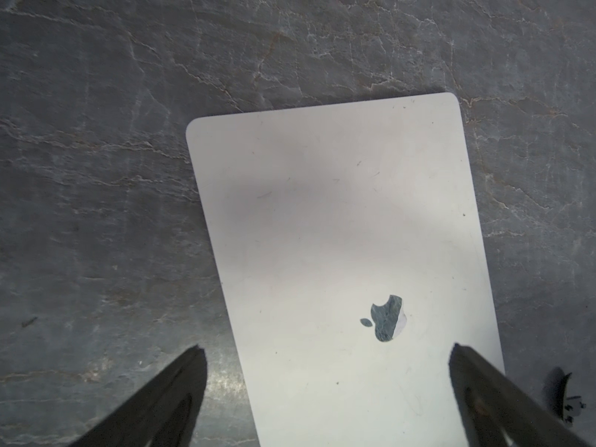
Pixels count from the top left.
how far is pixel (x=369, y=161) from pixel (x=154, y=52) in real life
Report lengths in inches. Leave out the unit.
6.0
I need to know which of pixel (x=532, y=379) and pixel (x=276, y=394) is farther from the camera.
pixel (x=532, y=379)
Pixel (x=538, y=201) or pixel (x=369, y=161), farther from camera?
pixel (x=538, y=201)
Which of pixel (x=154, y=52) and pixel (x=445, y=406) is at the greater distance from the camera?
pixel (x=445, y=406)
